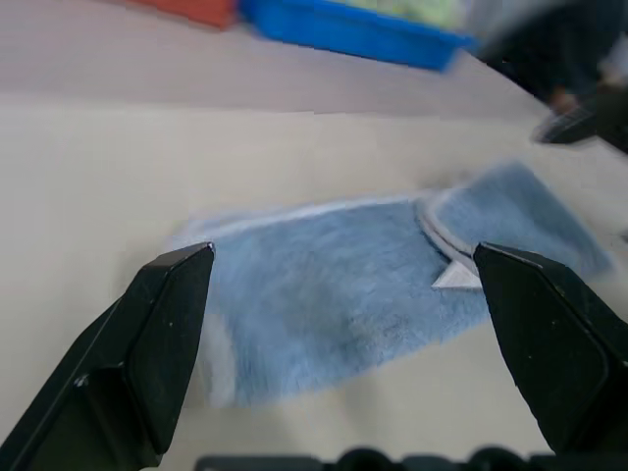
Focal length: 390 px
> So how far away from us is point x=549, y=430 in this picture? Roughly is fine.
7 cm or so.
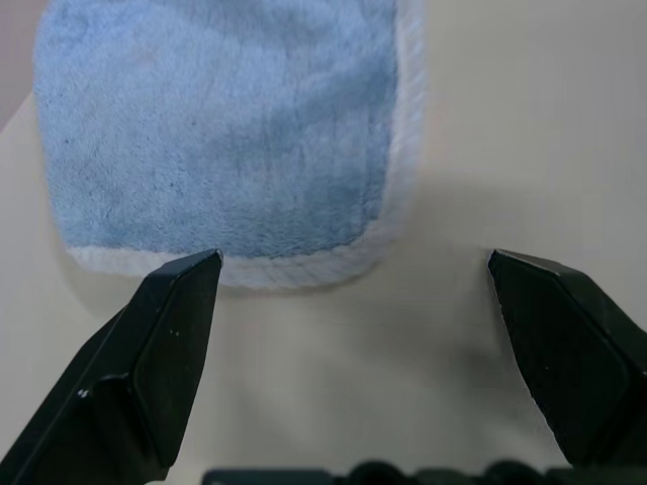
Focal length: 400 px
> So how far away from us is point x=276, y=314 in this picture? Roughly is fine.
12 cm or so.
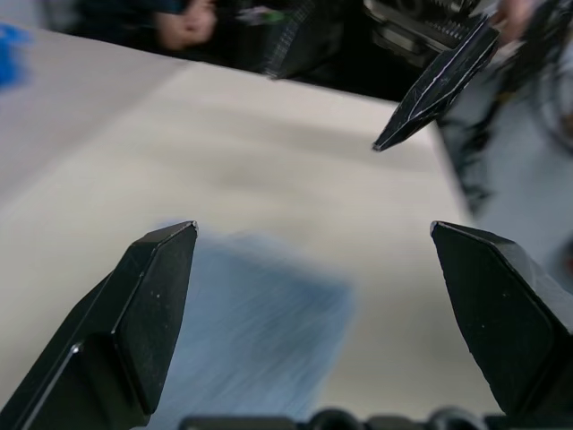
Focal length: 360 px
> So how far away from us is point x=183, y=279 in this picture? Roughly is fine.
9 cm or so.
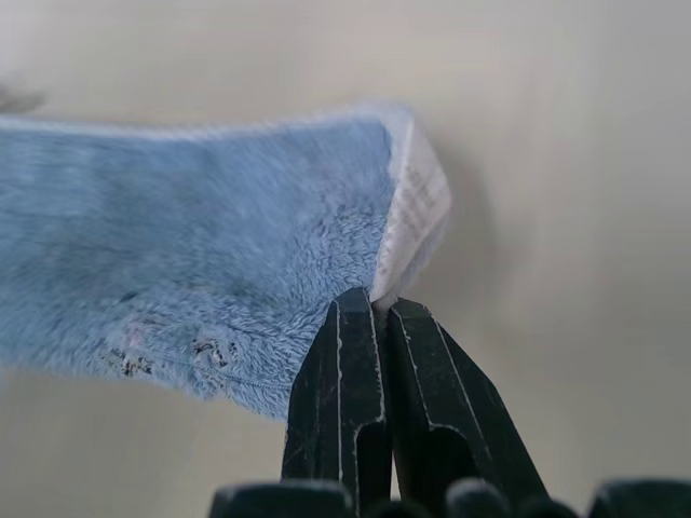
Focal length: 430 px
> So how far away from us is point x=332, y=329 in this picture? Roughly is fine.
7 cm or so.
